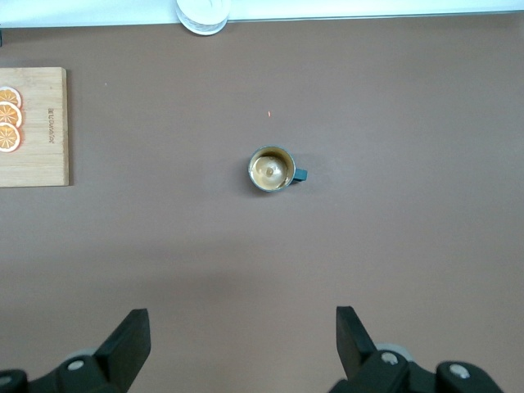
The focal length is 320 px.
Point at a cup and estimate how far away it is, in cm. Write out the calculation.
Position in the image: (272, 168)
Opposite edges: (251, 177), (293, 159)
Span in pixels = √((293 - 251)² + (177 - 159)²) = 46 px
Physical span ≈ 9.1 cm
Distance = focal length × physical span / span in pixels = 320 × 9.1 / 46 = 63.3 cm
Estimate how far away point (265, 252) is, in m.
0.653
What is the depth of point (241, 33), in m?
0.653
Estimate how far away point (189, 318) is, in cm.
65.0
